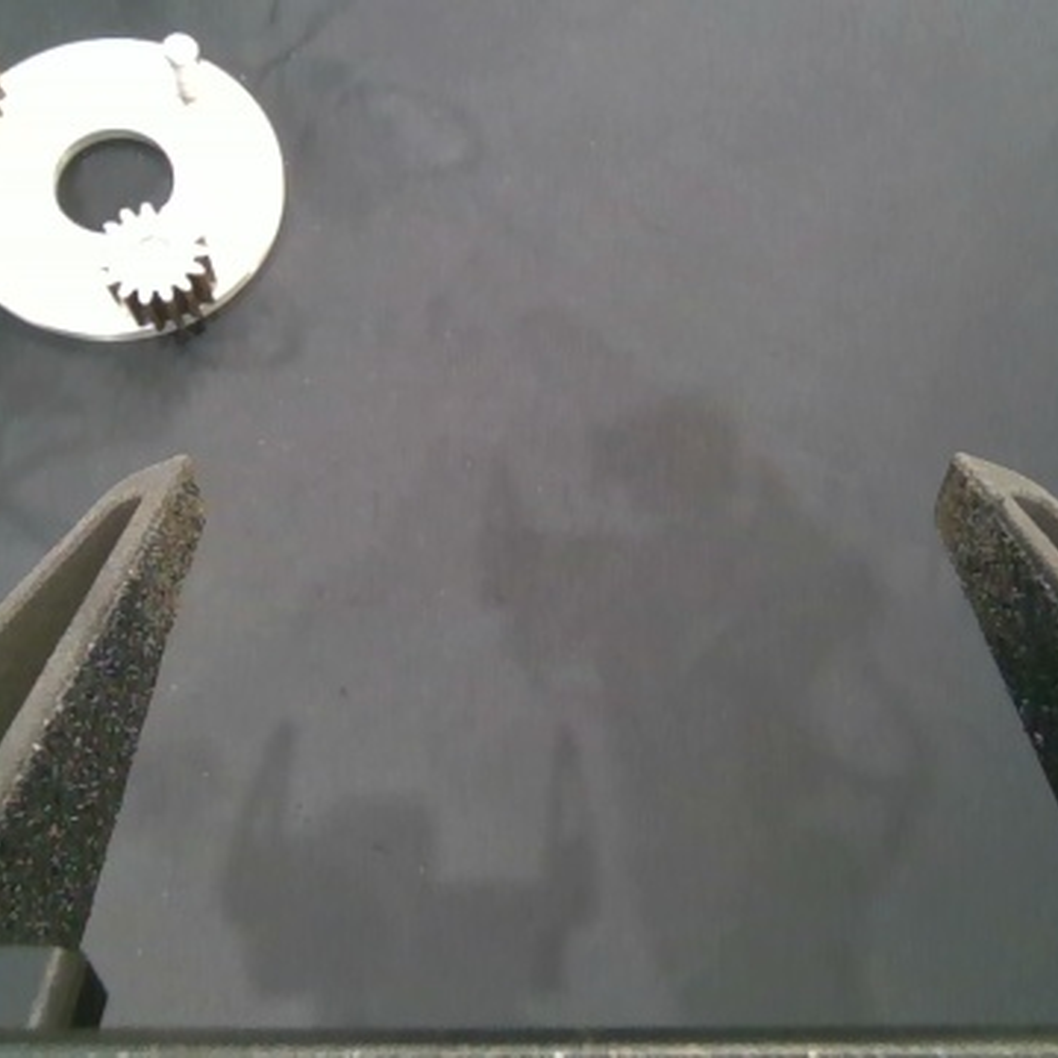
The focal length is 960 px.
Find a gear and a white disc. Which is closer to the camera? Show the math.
Gear: pixel (157, 260), depth ≈ 36.0 cm
White disc: pixel (92, 92), depth ≈ 40.3 cm
Compare the depths: 36.0 < 40.3
Closer: gear
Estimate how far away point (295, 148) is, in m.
0.416
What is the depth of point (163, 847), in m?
0.343
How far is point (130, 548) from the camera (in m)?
0.103
